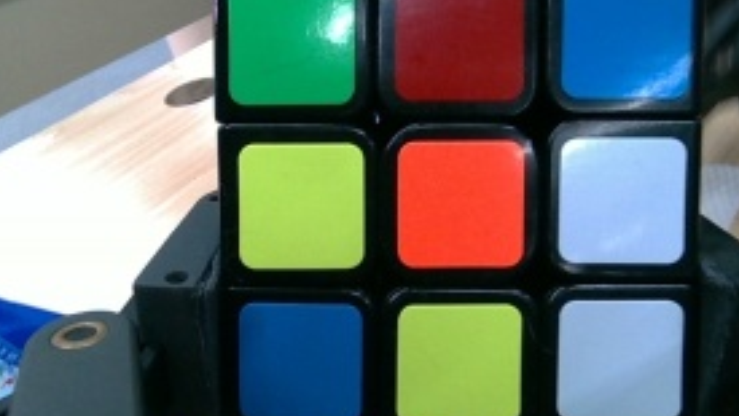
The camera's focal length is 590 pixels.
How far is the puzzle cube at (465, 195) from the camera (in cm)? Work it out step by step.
Actual size ≈ 6.4 cm
Edges: (221, 195), (697, 195)
Apparent size = 697 - 221 = 476 px
Depth = focal length · actual size / apparent size = 590 · 6.4 / 476 = 7.9 cm
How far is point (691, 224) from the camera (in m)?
0.077
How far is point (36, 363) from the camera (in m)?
0.066
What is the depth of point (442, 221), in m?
0.078
